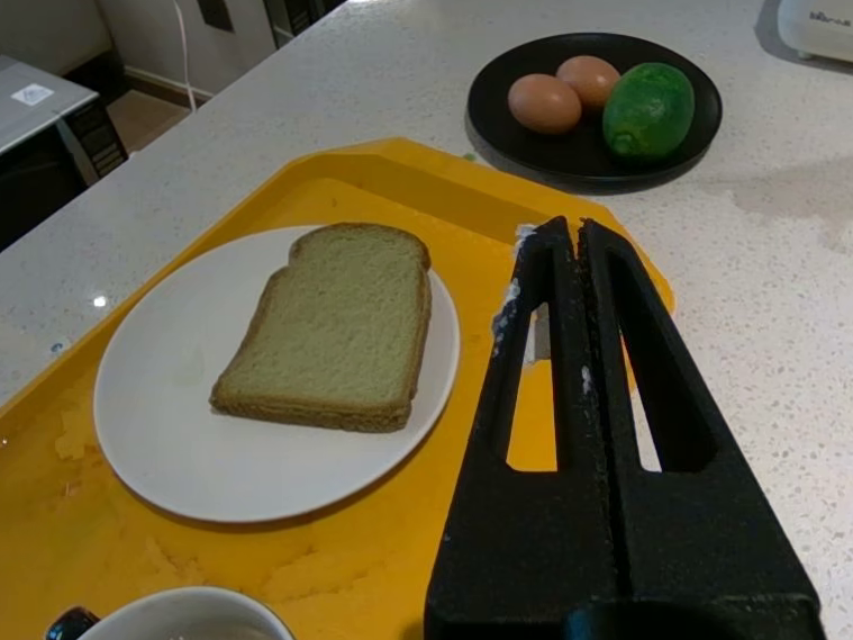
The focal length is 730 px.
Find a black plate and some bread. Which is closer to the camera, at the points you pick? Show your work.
Black plate: pixel (573, 161), depth ~ 55.0 cm
Bread: pixel (323, 369), depth ~ 40.7 cm
Depths: 40.7 < 55.0
Closer to the camera: bread
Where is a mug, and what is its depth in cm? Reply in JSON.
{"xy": [193, 625], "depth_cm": 24.5}
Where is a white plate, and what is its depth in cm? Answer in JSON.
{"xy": [223, 468], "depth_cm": 37.9}
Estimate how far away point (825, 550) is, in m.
0.359
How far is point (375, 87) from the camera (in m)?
0.643
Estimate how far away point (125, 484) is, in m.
0.367
